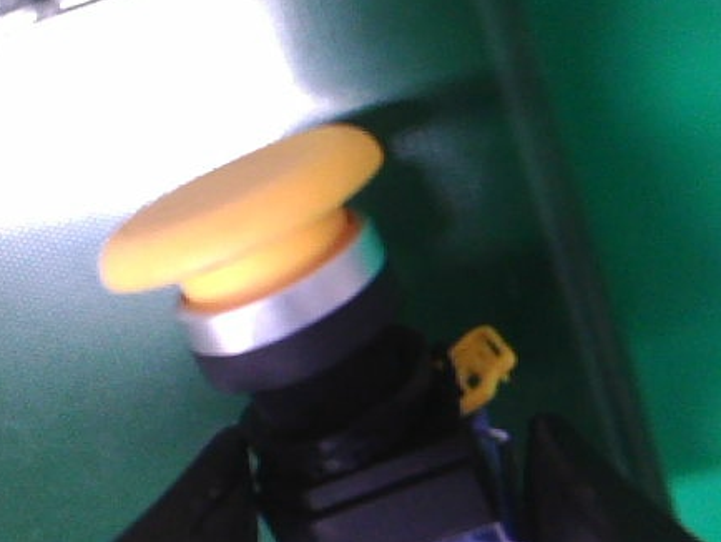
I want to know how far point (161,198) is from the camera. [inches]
around 4.3 in
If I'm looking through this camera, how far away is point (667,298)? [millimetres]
around 218 mm
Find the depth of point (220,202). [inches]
around 3.8 in
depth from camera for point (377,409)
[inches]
around 3.9 in
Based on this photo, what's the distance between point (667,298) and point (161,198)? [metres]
around 0.155 m
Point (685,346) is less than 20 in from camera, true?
yes
